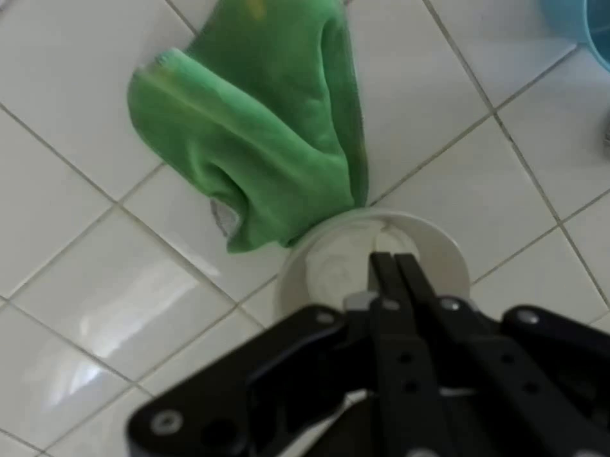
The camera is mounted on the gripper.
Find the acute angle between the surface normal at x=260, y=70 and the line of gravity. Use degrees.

9°

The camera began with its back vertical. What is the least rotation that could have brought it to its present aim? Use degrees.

61°

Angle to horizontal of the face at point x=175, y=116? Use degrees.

30°

